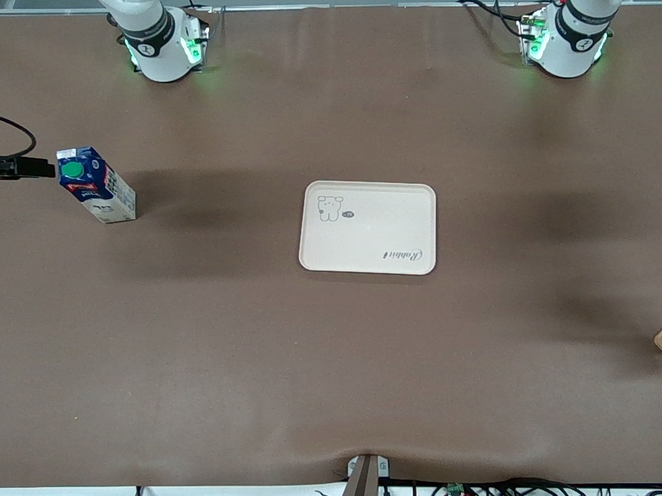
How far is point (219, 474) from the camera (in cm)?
96.2
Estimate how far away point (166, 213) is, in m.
1.16
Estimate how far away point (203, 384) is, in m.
1.02
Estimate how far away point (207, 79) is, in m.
1.28
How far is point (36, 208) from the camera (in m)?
1.16
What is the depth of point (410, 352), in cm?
103.1
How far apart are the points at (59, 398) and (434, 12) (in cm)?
129.6
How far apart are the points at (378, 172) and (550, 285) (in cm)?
46.7
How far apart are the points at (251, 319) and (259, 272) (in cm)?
10.5
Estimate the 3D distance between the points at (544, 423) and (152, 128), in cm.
112.8
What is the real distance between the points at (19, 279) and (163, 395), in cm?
43.9
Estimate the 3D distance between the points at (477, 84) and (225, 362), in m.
0.91
